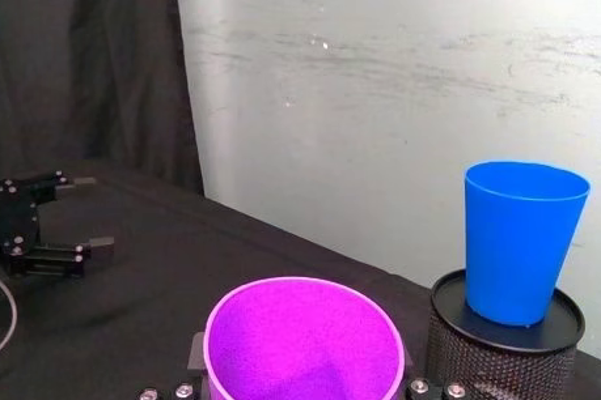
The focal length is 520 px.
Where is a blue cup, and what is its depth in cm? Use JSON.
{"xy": [524, 207], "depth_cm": 25.7}
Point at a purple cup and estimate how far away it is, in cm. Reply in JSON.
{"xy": [303, 353], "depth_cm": 16.4}
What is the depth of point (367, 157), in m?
0.856
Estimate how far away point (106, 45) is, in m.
0.910
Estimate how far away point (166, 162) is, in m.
1.046
